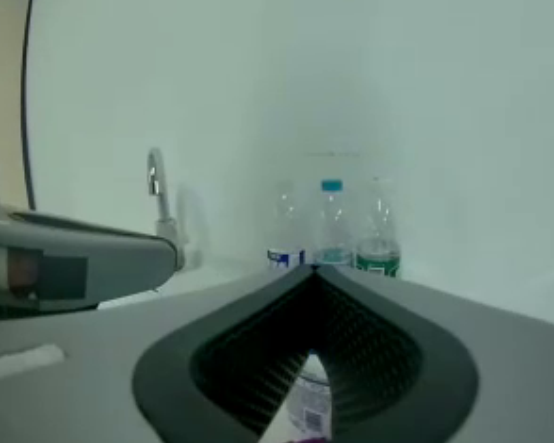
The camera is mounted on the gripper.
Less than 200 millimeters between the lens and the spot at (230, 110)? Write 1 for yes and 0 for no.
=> 0
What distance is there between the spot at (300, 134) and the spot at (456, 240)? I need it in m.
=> I get 0.332 meters.
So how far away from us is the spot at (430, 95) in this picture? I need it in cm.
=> That's 38.5 centimeters.
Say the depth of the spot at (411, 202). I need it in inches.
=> 17.6 inches, roughly.
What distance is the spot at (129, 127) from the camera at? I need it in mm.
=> Its depth is about 680 millimeters.
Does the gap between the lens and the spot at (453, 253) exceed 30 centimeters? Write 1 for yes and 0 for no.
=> 1
